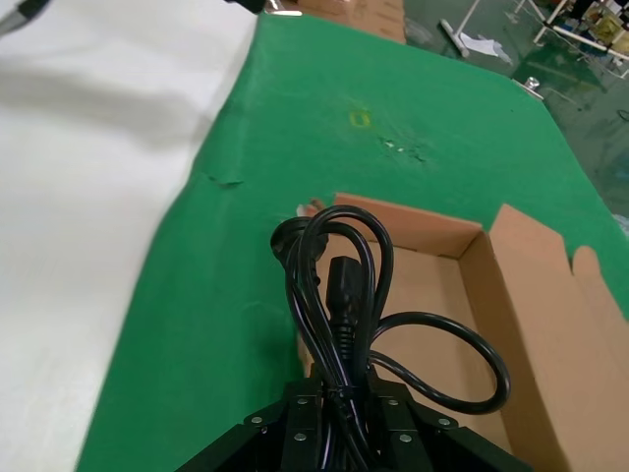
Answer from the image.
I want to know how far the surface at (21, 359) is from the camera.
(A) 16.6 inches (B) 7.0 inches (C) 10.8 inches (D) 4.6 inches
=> C
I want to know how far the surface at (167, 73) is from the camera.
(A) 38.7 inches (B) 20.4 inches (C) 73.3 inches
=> B
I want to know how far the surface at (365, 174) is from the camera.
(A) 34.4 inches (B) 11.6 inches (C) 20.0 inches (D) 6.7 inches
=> C
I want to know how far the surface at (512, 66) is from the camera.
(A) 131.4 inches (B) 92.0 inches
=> A
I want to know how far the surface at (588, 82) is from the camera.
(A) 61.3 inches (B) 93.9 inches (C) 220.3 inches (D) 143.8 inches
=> D
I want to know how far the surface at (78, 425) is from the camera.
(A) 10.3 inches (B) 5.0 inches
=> A
